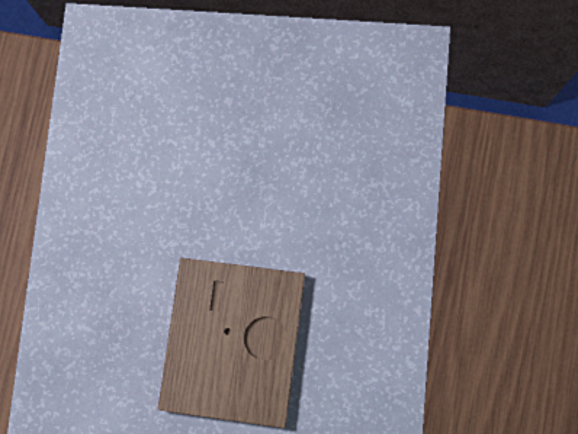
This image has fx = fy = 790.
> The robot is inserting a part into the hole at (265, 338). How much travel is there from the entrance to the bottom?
5 mm
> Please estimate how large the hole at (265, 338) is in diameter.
30 mm
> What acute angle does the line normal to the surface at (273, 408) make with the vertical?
0°
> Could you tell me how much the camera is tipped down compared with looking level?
79°
